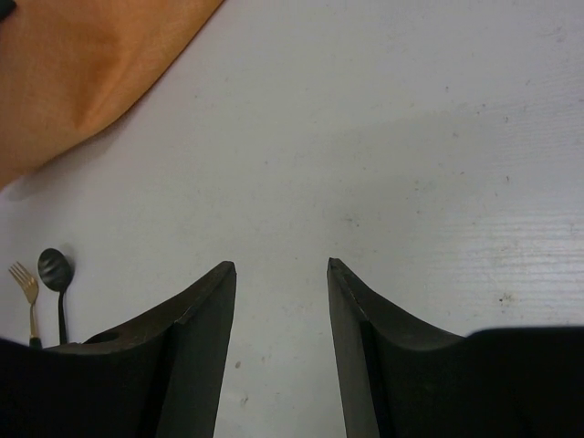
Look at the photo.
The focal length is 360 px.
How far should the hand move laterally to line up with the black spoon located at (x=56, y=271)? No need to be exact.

For the black spoon located at (x=56, y=271): 27 centimeters to the left.

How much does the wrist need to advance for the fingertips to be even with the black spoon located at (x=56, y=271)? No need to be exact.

Approx. 14 centimeters.

